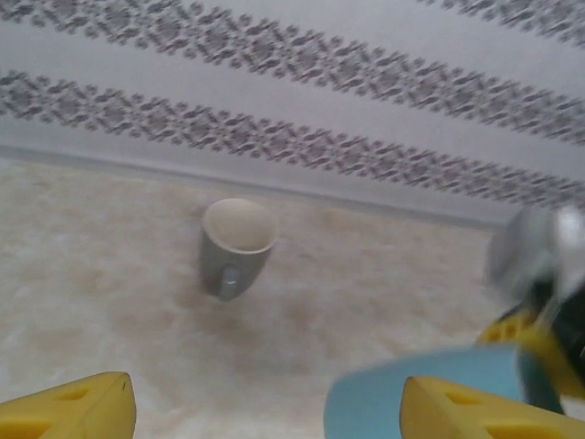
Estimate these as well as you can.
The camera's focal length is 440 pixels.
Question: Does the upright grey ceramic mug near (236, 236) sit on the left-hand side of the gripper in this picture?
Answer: yes

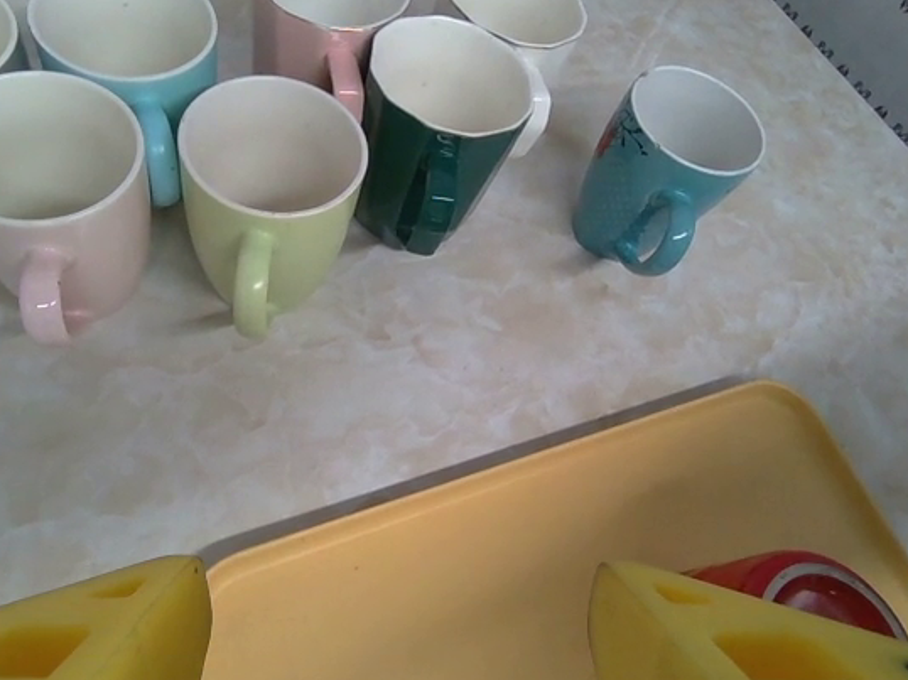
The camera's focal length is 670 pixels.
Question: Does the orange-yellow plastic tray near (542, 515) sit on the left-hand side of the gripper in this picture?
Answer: no

